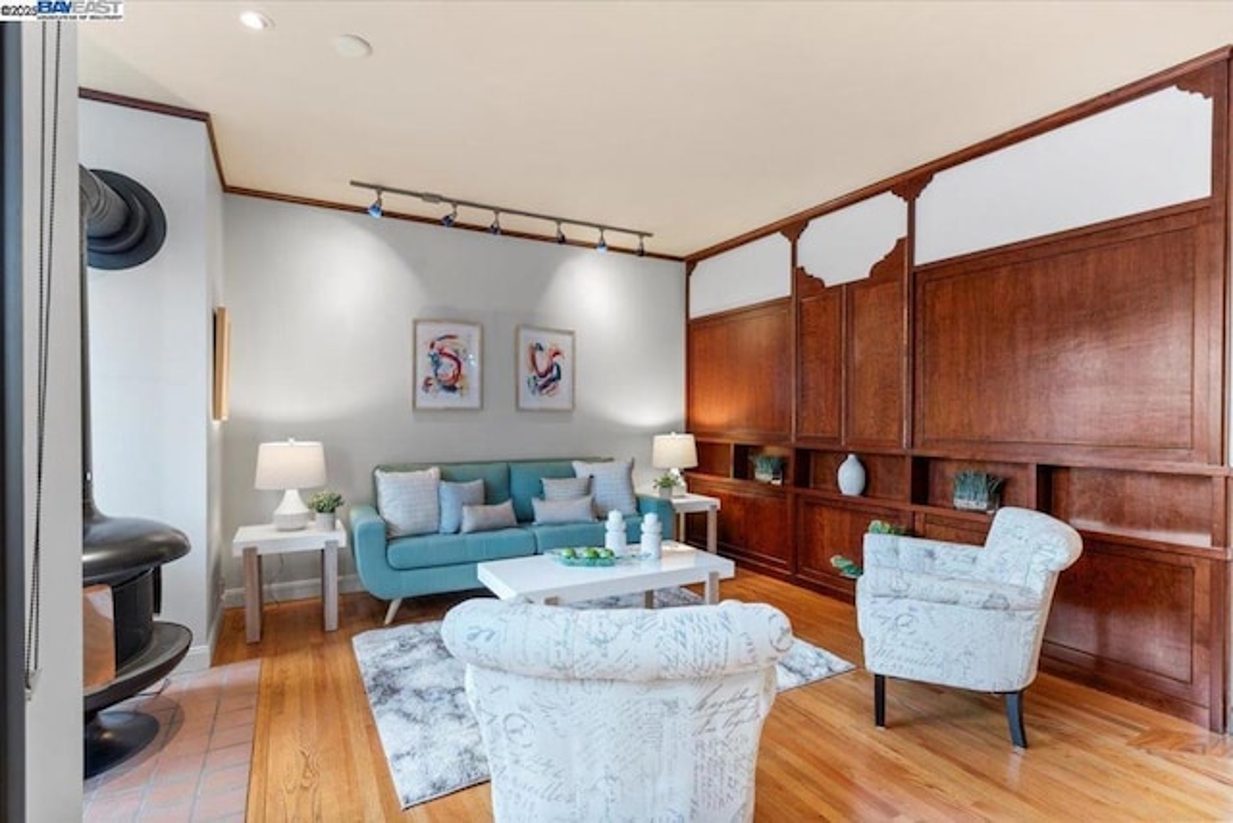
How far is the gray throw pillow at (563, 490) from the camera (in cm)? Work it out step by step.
Edge pixels: (542, 488), (590, 487)
True size ≈ 35.6 cm
Size in pixels = √((590 − 542)² + (488 − 487)²) = 48 px
Focal length ≈ 610 px
Depth = focal length × true size ÷ size in pixels = 610 × 35.6 ÷ 48 = 452.4 cm
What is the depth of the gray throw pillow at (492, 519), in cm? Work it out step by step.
Edge pixels: (460, 522), (515, 515)
True size ≈ 36.5 cm
Size in pixels = √((515 − 460)² + (522 − 515)²) = 55 px
Depth = focal length × true size ÷ size in pixels = 610 × 36.5 ÷ 55 = 404.8 cm
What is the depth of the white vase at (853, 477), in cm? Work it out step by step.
Edge pixels: (851, 453), (851, 496)
True size ≈ 28.7 cm
Size in pixels = 496 − 453 = 43 px
Depth = focal length × true size ÷ size in pixels = 610 × 28.7 ÷ 43 = 407.1 cm
